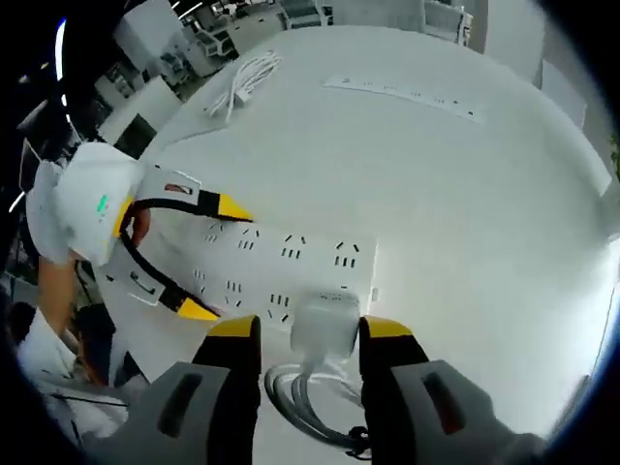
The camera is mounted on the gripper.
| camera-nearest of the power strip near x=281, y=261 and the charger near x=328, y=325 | the charger |
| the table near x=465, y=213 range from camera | 17.4cm |
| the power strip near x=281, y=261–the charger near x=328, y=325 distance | 7.7cm |
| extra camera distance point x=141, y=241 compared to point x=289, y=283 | 10.3cm |
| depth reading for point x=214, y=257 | 18.5cm |
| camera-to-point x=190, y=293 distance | 18.5cm |
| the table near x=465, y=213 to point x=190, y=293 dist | 30.7cm |
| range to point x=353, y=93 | 27.6cm |
